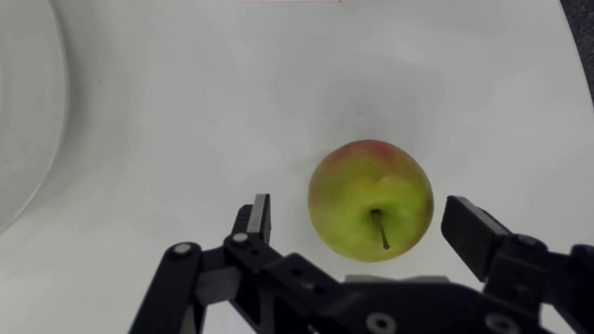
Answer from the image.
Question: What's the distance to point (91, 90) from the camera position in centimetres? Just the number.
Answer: 20.1

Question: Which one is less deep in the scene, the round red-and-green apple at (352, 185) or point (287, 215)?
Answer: round red-and-green apple at (352, 185)

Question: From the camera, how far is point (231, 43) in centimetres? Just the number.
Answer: 19.8

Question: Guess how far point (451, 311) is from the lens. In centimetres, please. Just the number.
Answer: 7.8

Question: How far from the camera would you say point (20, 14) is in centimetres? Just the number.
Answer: 17.5

